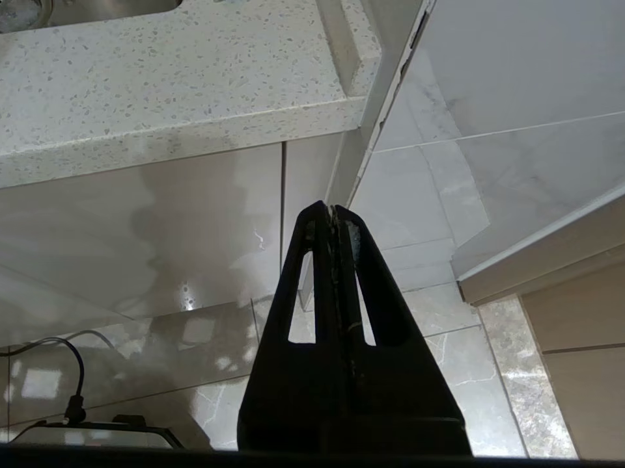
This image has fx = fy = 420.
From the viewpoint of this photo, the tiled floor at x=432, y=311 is 98.3 cm away.
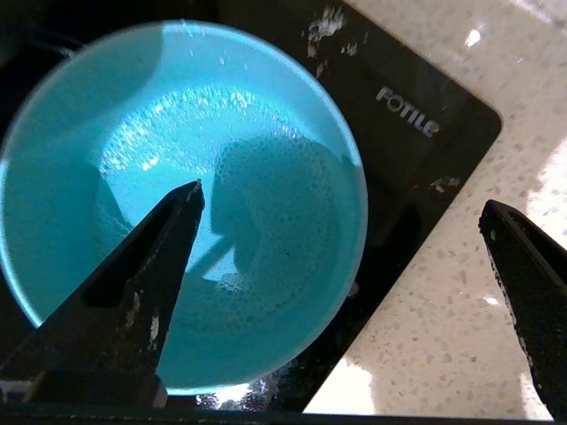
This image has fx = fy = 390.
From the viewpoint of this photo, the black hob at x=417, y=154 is 17.2 cm away.
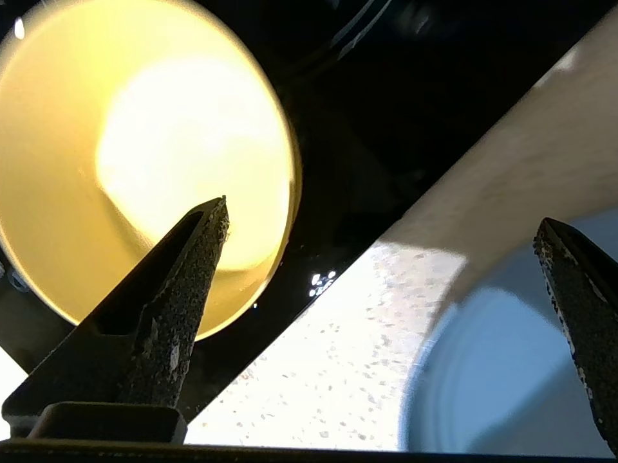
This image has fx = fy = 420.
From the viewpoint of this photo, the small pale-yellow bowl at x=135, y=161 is 19.4 cm away.
